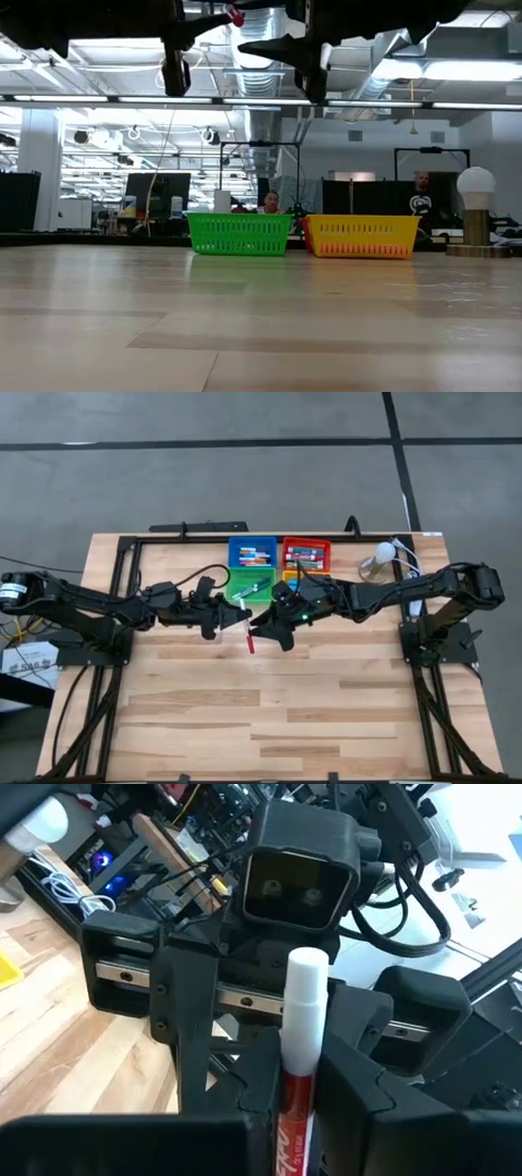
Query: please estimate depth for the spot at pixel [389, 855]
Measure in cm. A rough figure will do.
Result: roughly 21 centimeters
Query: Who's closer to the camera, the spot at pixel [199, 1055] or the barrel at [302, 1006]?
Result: the barrel at [302, 1006]
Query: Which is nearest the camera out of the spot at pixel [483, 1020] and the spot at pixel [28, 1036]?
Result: the spot at pixel [28, 1036]
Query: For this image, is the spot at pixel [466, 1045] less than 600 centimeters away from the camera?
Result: yes
